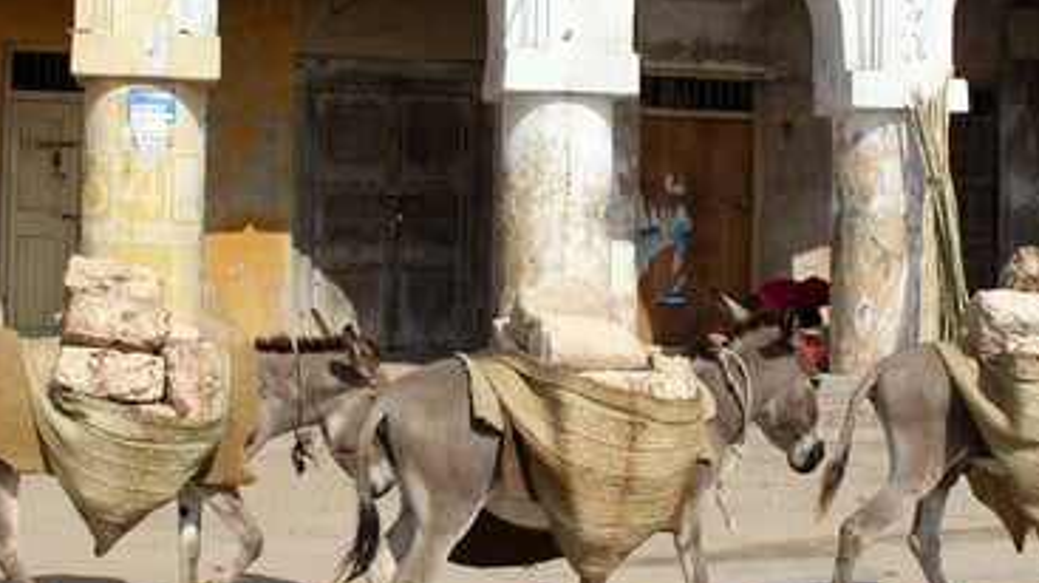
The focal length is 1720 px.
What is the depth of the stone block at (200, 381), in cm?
671.9
